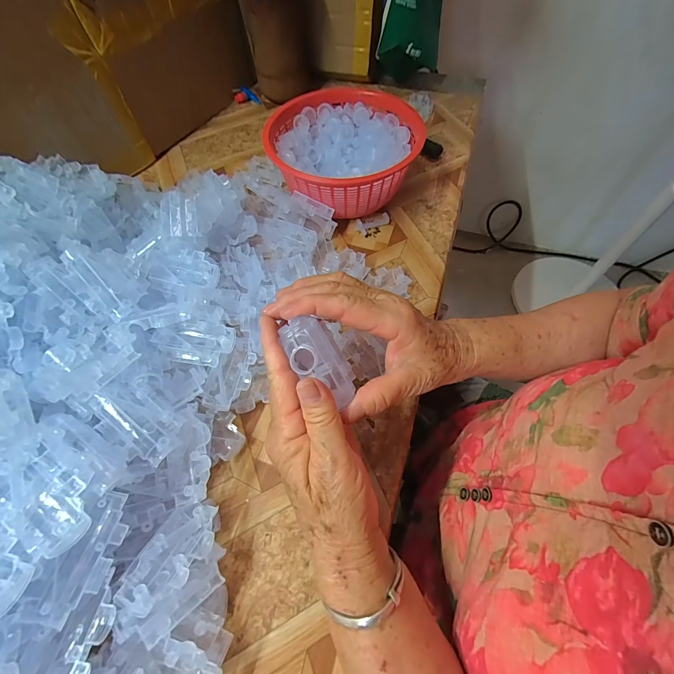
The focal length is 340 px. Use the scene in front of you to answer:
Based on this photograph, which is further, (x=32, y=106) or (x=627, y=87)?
(x=627, y=87)

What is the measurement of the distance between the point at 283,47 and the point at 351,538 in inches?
27.66

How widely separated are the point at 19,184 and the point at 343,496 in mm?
425

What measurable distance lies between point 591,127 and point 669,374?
4.050 ft

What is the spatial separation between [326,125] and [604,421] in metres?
0.454

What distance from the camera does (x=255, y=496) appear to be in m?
0.283

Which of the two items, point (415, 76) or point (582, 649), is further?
point (415, 76)

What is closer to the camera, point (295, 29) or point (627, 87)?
point (295, 29)

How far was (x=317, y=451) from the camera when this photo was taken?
7.94 inches

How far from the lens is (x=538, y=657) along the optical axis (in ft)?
0.606

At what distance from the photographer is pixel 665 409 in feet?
0.586

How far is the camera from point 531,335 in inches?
11.74

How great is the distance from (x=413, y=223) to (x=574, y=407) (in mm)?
288

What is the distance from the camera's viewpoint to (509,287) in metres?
1.324

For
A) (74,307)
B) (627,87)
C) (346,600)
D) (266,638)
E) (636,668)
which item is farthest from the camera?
(627,87)

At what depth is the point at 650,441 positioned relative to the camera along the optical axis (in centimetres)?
18.1

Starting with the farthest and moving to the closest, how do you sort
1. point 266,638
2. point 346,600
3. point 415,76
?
1. point 415,76
2. point 266,638
3. point 346,600

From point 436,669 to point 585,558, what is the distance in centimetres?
10.8

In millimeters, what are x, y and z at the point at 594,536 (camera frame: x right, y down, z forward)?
(147, 114, 196)

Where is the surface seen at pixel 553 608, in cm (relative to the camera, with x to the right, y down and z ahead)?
(12.0, 15.0, 18.9)

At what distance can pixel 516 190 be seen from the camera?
1.251 metres

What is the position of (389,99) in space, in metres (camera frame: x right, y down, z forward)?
(0.068, -0.308, 0.444)

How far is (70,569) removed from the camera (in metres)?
0.211
